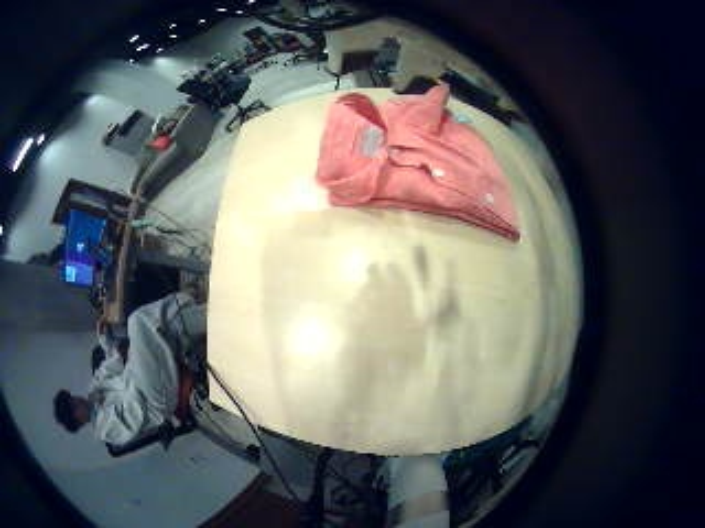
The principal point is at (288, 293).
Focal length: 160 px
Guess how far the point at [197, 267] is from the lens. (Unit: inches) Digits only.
41.2

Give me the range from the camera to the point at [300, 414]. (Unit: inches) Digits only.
8.7

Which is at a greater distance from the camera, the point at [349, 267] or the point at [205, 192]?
point at [205, 192]

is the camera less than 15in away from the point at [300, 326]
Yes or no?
Yes

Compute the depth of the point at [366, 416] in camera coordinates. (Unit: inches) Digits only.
7.1

